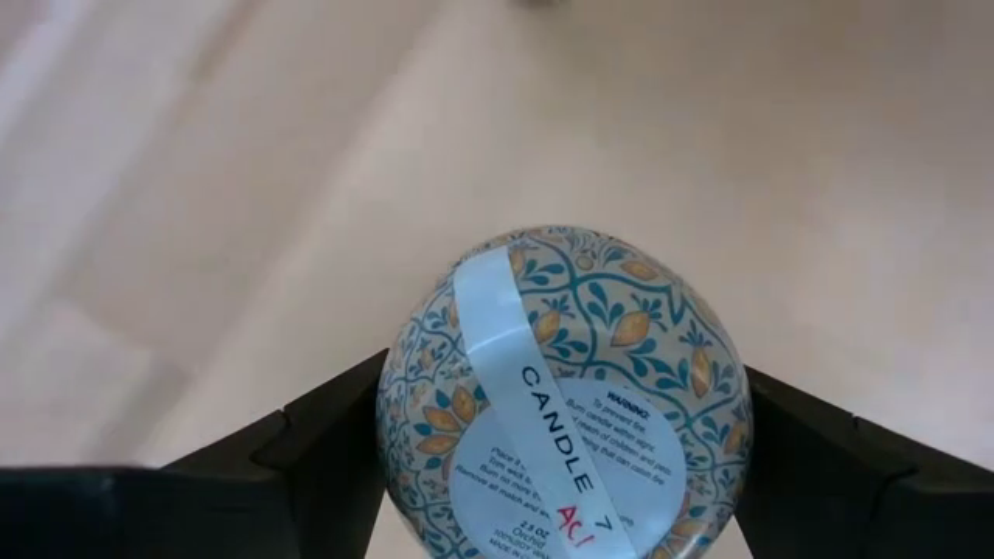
left/right shift for the round patterned candle tin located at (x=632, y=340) (m; use signs: + is left): -0.008
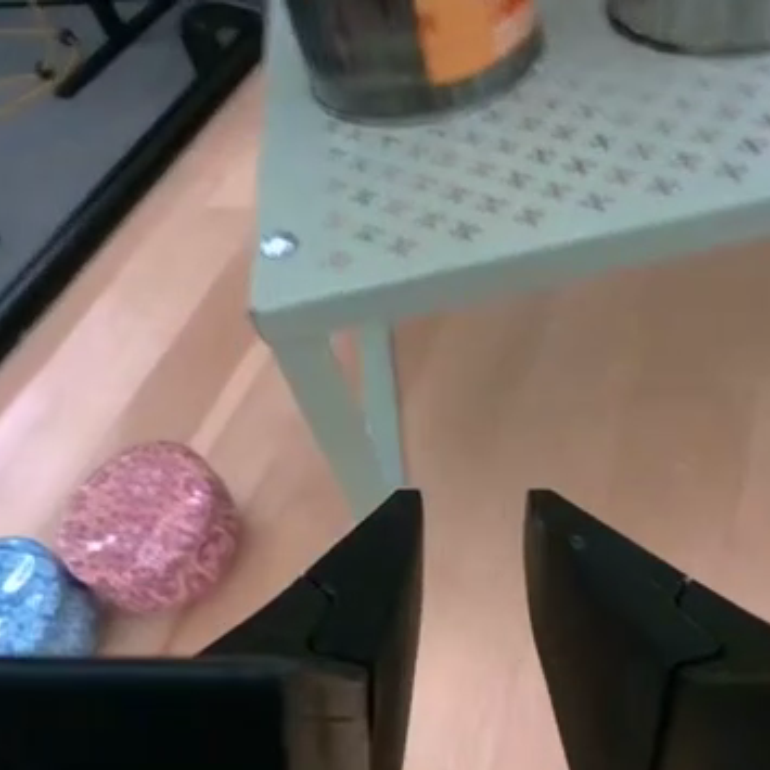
left/right shift for the small blue patterned candle (m; count left as positive): +0.156
